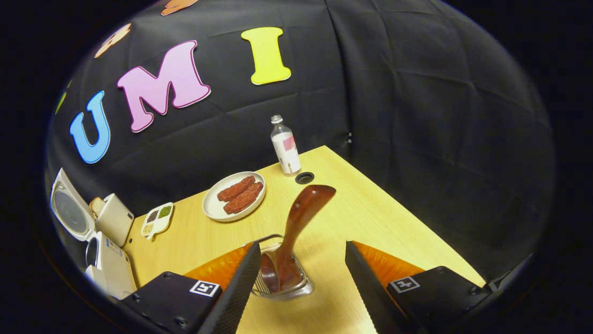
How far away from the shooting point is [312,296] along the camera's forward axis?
0.192 meters

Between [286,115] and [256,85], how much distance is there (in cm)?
19.2

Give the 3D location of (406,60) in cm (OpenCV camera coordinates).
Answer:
(41.9, -47.1, 42.6)

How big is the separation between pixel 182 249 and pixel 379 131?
90.1 centimetres

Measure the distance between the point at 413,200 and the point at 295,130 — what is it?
68.4 cm

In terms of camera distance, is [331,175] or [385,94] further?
[385,94]

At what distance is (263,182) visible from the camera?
0.488 meters

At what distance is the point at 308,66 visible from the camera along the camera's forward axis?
0.622m

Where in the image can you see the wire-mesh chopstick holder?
(303, 289)

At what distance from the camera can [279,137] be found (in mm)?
455

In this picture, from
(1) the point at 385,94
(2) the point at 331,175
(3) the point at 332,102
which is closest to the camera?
(2) the point at 331,175

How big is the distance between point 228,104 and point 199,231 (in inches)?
19.46

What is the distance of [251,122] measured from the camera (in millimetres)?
632

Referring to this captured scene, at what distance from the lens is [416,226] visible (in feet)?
0.818

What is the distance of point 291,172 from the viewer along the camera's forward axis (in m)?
0.505

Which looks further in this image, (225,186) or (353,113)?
(353,113)

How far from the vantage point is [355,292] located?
0.593 ft

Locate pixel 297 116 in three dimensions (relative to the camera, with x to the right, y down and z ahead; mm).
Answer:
(4, -249, 711)
